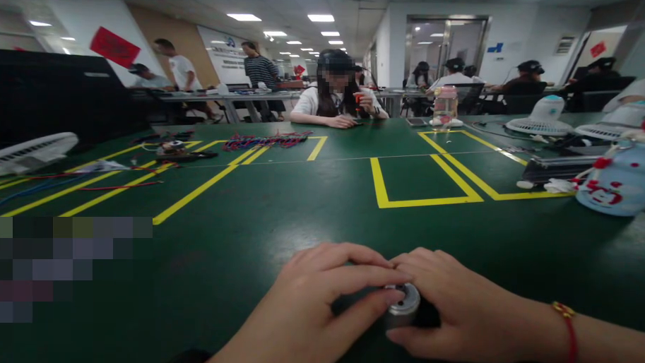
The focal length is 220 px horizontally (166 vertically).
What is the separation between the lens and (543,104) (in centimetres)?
58.4

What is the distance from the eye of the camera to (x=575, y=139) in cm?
46.5

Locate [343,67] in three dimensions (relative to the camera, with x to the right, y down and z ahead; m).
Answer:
(0.101, -0.741, 1.002)

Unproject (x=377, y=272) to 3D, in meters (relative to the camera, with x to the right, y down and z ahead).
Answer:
(0.043, 0.092, 0.171)

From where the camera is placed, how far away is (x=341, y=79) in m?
1.206

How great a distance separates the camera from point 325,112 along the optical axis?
1.166 m

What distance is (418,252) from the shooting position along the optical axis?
0.773 ft

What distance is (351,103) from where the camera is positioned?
3.864ft

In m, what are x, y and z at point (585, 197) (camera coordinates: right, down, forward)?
(0.431, 0.040, 0.269)

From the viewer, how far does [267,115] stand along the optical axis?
416.3cm

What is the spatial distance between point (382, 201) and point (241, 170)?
39.6 centimetres

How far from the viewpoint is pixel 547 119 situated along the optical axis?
0.577m

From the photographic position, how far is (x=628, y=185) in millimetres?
212
